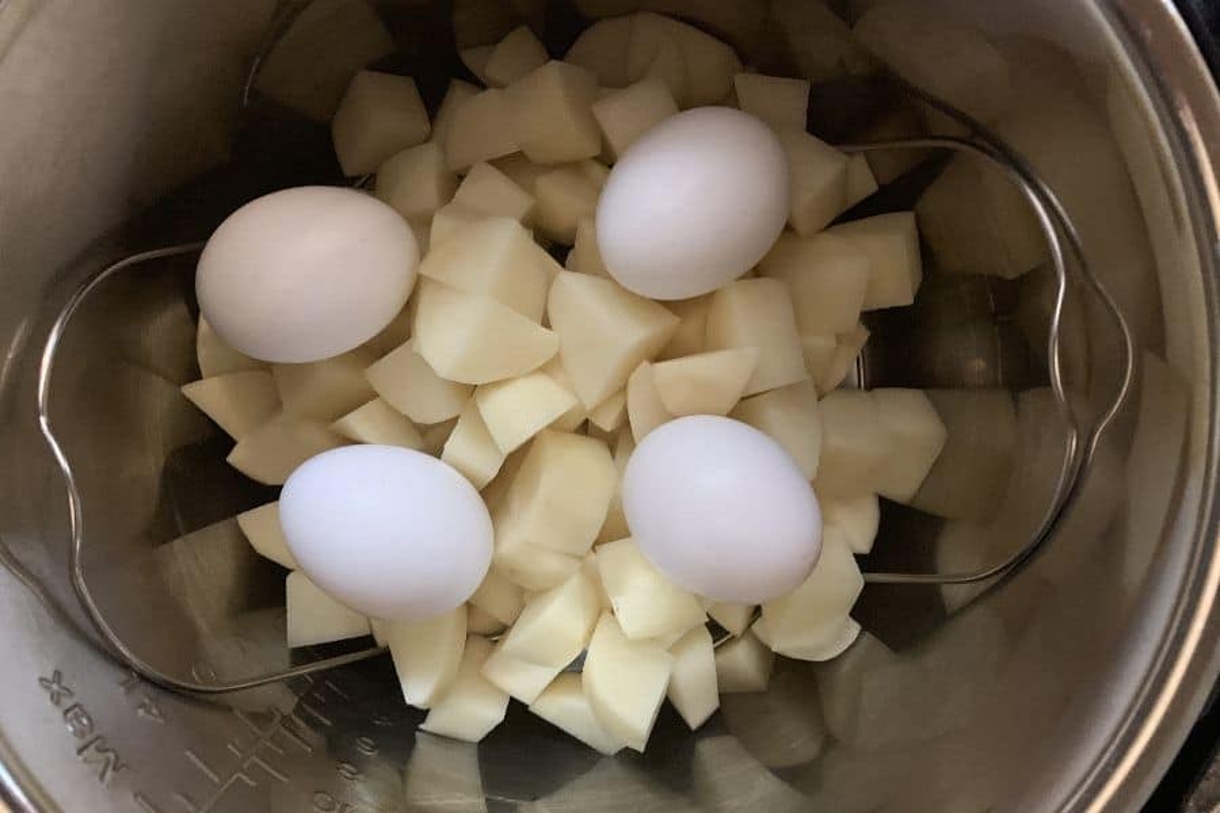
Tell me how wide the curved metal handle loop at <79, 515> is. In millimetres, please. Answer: 102 mm
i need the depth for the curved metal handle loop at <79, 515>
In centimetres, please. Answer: 40.5 cm
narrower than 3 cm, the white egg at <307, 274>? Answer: no
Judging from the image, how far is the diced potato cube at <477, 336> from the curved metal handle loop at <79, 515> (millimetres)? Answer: 111 mm
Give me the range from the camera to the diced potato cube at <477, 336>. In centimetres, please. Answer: 41.5 cm
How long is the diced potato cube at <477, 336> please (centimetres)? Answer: 4.3 cm
